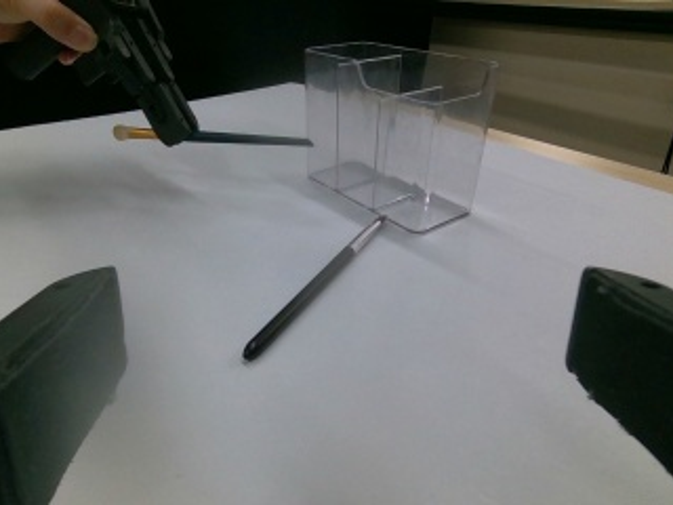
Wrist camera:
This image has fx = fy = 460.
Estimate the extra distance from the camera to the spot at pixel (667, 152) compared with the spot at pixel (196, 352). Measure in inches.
42.0 inches
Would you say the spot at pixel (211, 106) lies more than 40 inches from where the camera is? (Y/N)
N
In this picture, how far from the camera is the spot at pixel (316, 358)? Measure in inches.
8.1 inches
